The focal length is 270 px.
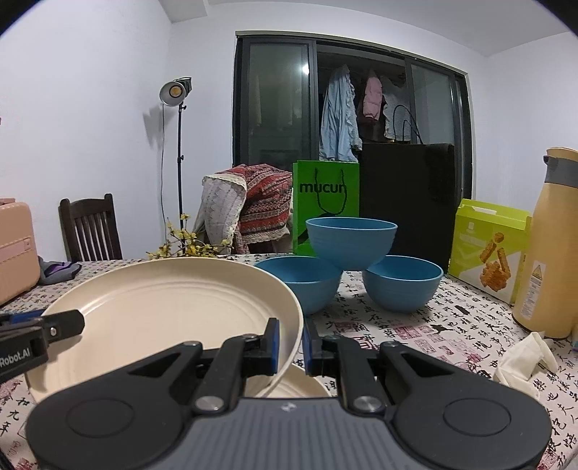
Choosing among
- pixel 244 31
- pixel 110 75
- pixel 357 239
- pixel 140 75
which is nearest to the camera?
pixel 357 239

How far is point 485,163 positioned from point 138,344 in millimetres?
3258

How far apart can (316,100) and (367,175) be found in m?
1.760

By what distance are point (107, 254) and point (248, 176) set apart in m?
0.819

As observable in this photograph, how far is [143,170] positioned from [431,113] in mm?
2683

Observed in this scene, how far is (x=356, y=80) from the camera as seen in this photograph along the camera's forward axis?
2485mm

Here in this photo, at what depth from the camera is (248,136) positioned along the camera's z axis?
2067mm

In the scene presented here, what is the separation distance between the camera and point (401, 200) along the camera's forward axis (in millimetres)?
652

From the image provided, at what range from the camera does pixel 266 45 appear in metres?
1.824

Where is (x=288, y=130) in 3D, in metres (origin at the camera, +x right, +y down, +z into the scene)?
(-0.018, -1.109, 2.104)

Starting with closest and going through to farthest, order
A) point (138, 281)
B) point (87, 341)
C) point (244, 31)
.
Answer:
point (87, 341) → point (138, 281) → point (244, 31)

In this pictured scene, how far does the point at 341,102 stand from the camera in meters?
2.511

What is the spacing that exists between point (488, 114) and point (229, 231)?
10.164ft

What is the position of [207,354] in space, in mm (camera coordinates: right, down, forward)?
(-30, 34, 90)

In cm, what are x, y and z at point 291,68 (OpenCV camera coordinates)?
(1.3, -169.2, 192.9)

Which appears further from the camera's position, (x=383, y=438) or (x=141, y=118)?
(x=141, y=118)

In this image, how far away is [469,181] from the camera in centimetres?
233.5

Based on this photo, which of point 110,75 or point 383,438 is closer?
point 383,438

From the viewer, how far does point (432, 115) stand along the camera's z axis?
2.169m

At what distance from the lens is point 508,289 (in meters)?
0.424

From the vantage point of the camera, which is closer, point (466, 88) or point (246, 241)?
point (246, 241)

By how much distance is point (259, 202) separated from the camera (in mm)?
1250

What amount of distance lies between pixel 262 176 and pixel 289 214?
9.02 inches
